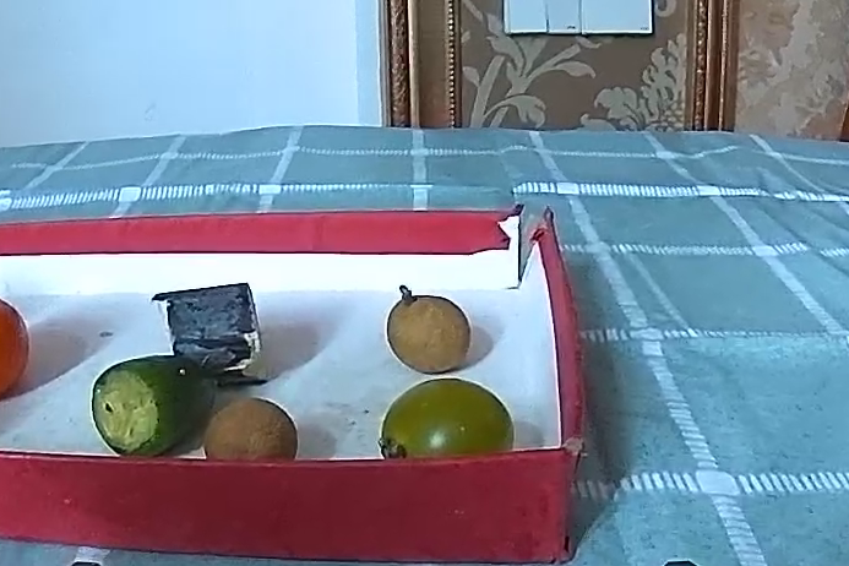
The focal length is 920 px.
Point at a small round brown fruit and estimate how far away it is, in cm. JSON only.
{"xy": [424, 327], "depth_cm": 31.6}
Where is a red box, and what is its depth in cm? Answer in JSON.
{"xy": [369, 510], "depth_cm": 22.3}
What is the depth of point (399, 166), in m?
0.600
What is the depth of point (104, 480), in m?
0.224
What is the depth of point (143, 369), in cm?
27.5
